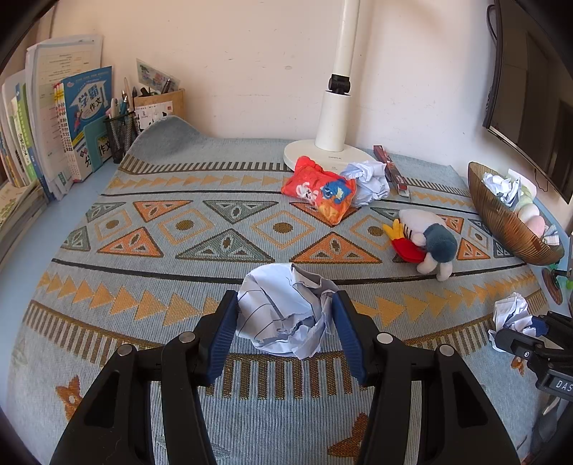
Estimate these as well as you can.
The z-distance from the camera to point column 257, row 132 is 15.3 in.
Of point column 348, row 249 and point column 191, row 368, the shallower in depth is point column 191, row 368.
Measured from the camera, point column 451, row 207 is 11.3 in away.
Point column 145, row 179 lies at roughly 10.8 in from the camera.
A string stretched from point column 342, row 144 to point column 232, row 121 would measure 8.2 in.
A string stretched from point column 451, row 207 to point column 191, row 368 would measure 15.5 in.
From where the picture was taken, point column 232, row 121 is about 14.5 in away.
